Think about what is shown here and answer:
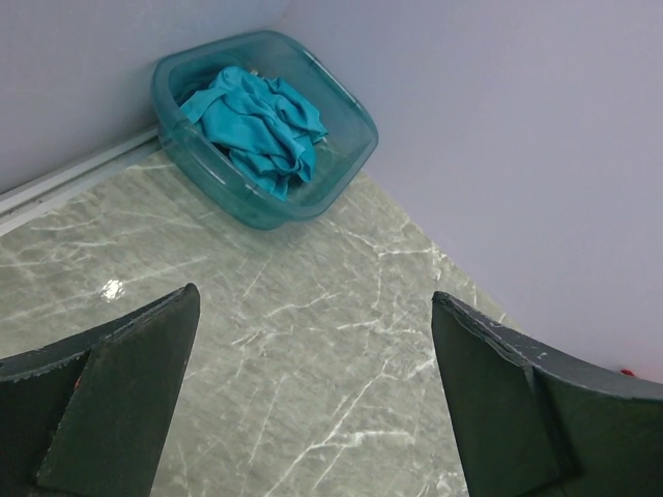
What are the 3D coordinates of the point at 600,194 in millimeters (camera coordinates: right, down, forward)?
(433, -91, 642)

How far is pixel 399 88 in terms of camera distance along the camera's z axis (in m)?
0.669

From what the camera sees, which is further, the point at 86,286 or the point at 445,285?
the point at 445,285

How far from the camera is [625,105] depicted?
0.567m

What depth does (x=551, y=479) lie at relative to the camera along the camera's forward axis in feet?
0.233

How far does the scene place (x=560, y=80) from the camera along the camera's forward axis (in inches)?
22.81

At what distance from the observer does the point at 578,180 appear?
2.110ft

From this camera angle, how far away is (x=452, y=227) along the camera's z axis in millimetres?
766

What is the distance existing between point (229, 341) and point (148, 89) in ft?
0.999

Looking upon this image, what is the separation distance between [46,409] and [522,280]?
0.818 m

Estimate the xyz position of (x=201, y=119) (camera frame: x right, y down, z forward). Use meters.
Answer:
(-0.164, -0.168, 0.514)

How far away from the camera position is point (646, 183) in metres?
0.611

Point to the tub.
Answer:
[307, 201]

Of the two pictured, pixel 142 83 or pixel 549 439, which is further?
pixel 142 83

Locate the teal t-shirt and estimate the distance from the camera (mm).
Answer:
(255,125), 555 mm

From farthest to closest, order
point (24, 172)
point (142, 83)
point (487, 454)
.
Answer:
point (142, 83) > point (24, 172) > point (487, 454)

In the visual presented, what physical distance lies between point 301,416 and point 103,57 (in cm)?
39.4

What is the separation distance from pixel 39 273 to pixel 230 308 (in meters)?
0.175

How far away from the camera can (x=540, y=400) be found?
0.238ft
